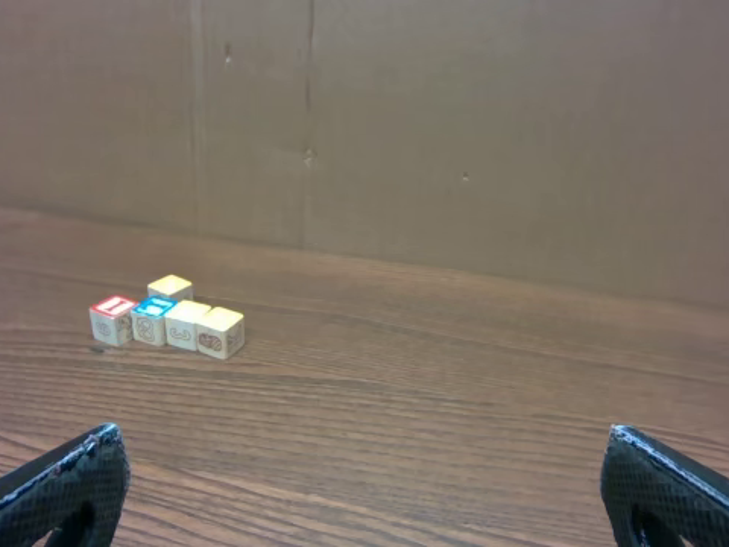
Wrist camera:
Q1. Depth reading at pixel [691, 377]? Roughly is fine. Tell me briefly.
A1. It's about 18 inches away.

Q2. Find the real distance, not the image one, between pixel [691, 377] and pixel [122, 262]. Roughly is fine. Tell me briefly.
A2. They're about 24 inches apart.

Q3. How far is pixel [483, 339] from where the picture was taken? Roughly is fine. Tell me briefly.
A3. About 19 inches.

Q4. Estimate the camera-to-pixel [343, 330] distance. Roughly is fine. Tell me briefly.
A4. Looks like 19 inches.

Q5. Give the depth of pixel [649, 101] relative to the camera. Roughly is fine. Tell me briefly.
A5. It's roughly 20 inches from the lens.

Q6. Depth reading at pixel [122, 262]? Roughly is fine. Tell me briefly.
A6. 23 inches, roughly.

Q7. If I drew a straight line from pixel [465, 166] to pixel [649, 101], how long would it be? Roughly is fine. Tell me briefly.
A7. Somewhere around 8 inches.

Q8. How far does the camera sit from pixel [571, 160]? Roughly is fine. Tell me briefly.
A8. 22 inches from the camera.

